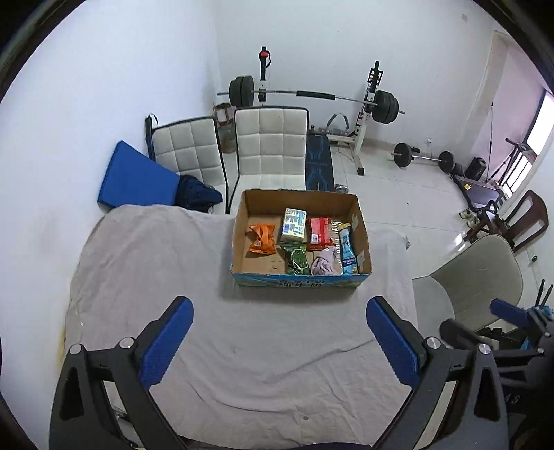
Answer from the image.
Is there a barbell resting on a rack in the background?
Yes, there is.
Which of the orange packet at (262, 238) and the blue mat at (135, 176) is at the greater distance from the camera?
The blue mat.
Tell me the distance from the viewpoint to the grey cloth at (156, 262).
~0.564 meters.
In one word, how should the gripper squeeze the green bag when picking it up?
Gently
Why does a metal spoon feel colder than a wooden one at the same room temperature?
Metal conducts heat away from your hand faster than wood does.
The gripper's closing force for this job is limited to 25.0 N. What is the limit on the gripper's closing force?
25.0 N
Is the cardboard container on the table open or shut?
It is open at the top.
